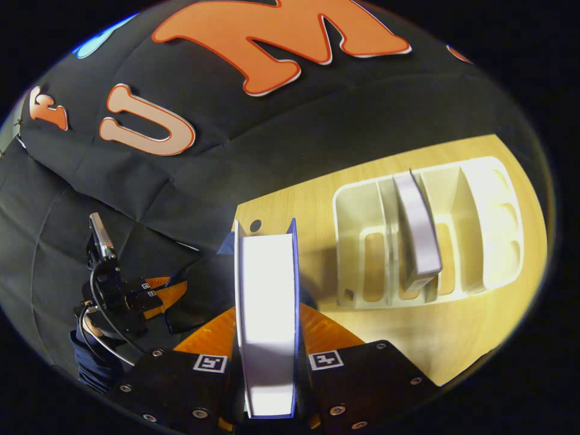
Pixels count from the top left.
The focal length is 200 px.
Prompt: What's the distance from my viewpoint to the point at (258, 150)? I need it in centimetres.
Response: It's roughly 50.9 cm from the lens.

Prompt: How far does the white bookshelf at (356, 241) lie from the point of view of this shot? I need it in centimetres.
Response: Close to 42.9 cm.

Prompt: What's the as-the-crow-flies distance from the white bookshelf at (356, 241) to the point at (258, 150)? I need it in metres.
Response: Somewhere around 0.372 m.

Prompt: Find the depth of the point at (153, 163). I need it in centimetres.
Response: 53.0 cm.

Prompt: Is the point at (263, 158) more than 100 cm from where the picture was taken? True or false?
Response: False.

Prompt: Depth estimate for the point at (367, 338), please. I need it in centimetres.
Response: Around 33.5 cm.

